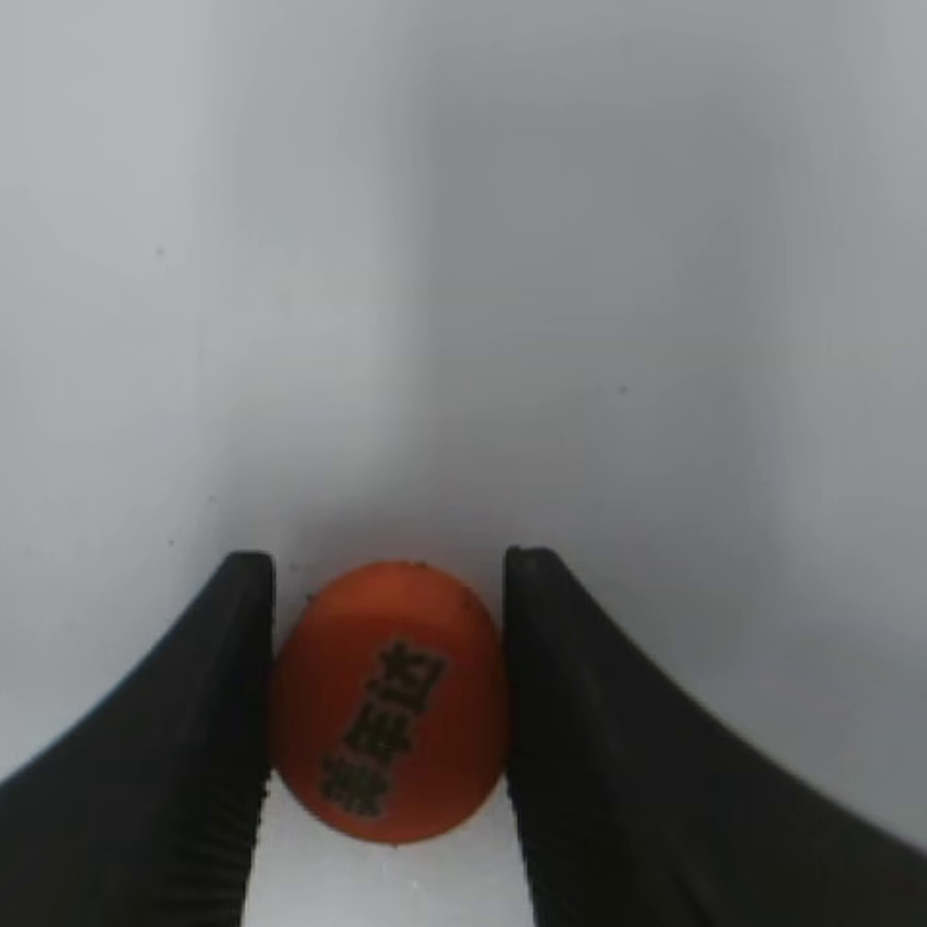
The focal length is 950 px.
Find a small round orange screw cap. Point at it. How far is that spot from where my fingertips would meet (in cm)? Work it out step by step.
Where the fingertips would meet: pixel (393, 626), depth: about 12.1 cm
Small round orange screw cap: pixel (391, 705), depth: about 10.7 cm
Ahead = object depth - fingertip depth = 10.7 - 12.1 = -1.4 cm
Right of the fingertips: about 0.0 cm
Down from the fingertips: about 0.6 cm
Distance = sqrt(ahead^2 + right^2 + down^2) = sqrt((-1.4)^2 + 0.0^2 + 0.6^2) = 1.5 cm
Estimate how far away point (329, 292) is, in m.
0.120
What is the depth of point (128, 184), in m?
0.122
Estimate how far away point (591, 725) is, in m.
0.080
